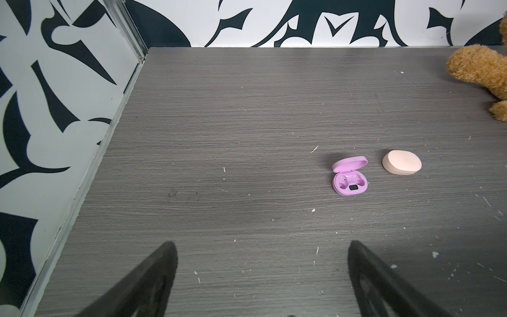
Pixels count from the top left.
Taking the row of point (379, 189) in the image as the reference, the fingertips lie below it.
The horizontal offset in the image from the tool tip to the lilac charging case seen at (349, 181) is 16.5 centimetres to the right.
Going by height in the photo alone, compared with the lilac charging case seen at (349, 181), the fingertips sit lower.
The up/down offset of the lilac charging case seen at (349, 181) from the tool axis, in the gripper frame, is 10.0 centimetres down.
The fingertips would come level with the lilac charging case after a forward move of 20.0 centimetres.
